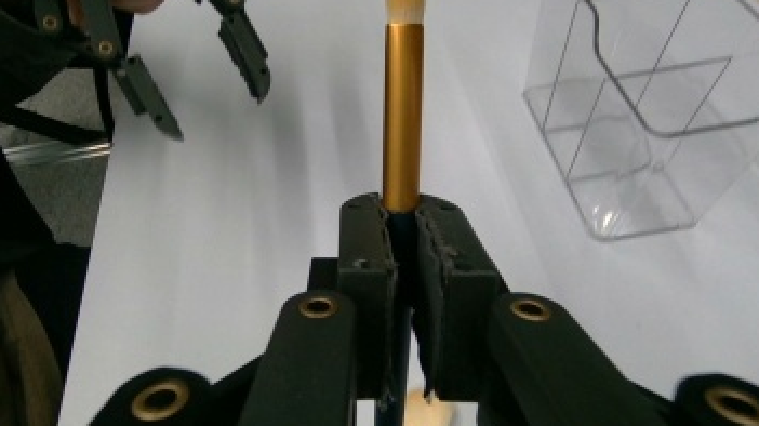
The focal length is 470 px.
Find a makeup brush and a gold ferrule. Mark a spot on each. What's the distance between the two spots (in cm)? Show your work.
Makeup brush: pixel (429, 416), depth ≈ 21.1 cm
Gold ferrule: pixel (403, 33), depth ≈ 8.1 cm
Difference across the image ≈ 13.0 cm
Depth difference = 21.1 - 8.1 = 13.0 cm
Total distance = sqrt(difference across the image^2 + depth difference^2) = sqrt(13.0^2 + 13.0^2) = 18.4 cm
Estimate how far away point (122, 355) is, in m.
0.258
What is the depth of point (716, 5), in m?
0.221
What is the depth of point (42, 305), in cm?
38.1
